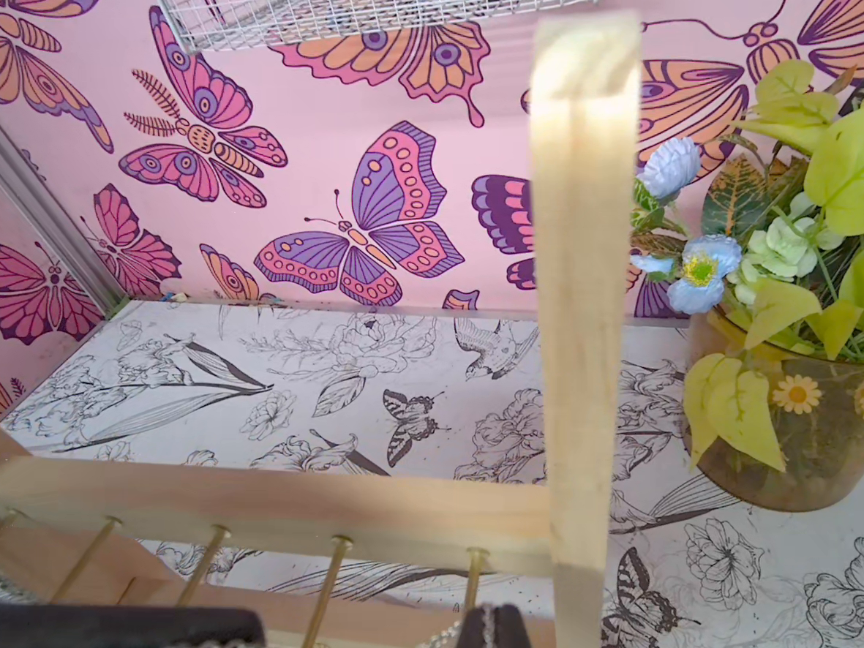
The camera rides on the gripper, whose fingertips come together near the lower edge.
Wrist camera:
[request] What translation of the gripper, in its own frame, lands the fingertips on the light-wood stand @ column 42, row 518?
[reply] 15.1 cm to the left, then 3.2 cm down, then 6.1 cm forward.
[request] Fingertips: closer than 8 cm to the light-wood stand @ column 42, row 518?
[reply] No.
